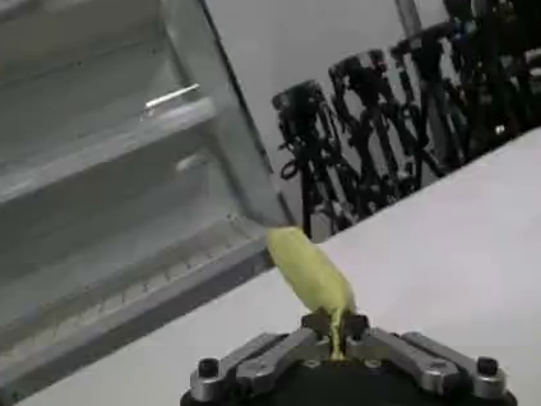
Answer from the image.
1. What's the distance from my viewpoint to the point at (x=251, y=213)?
Around 54.3 in.
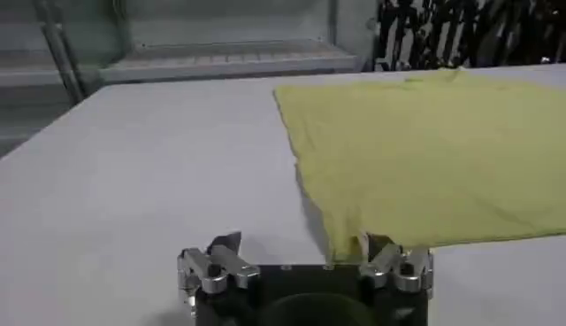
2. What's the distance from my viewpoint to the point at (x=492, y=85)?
Around 22.4 in.
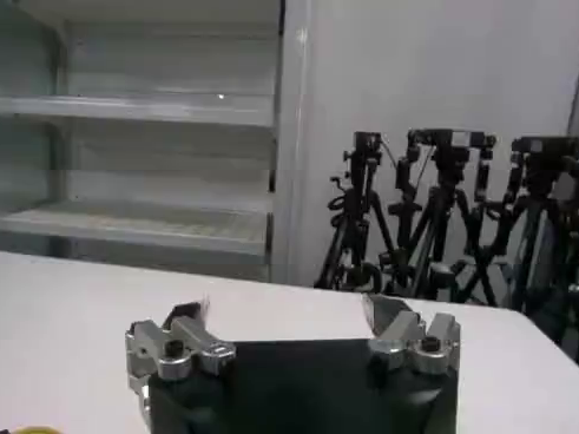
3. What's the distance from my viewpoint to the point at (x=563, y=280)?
Around 42.2 in.
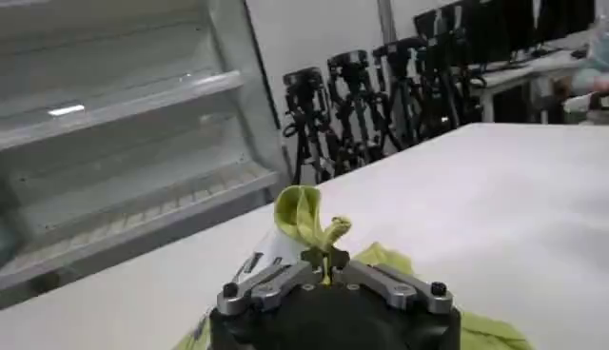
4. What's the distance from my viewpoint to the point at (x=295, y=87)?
Around 51.0 in.
